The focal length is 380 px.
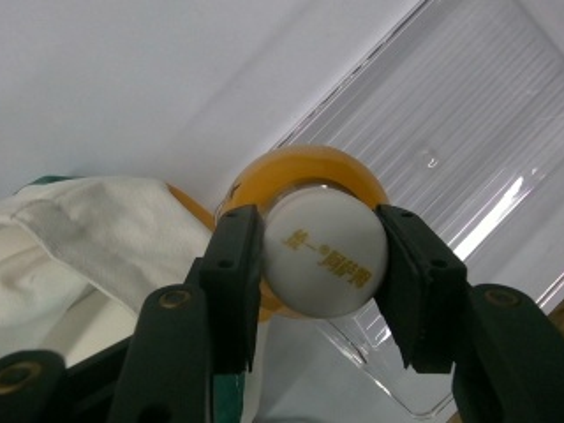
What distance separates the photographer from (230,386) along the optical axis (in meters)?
0.156

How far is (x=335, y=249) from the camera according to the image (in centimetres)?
9.0

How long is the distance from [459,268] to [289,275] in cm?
3.7

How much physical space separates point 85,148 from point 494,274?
295mm

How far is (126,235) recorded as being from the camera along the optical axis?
0.163 meters

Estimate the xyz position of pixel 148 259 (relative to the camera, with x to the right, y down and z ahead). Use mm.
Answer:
(-57, 21, 162)

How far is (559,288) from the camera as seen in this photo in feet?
0.935

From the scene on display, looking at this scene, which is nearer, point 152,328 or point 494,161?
point 152,328

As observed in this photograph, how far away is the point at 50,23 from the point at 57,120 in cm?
5.9

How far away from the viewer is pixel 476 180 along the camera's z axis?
26.9cm

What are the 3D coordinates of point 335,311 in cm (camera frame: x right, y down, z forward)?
(1.3, 2.4, 9.2)

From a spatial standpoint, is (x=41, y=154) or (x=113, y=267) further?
(x=41, y=154)

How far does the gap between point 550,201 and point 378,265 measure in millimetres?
255

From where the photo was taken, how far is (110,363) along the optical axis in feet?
0.213

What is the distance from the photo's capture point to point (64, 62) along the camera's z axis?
236mm

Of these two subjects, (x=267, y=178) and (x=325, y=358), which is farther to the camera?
(x=325, y=358)

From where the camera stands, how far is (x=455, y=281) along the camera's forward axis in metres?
0.074

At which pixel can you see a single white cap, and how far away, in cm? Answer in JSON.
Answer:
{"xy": [325, 252], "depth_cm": 9.0}
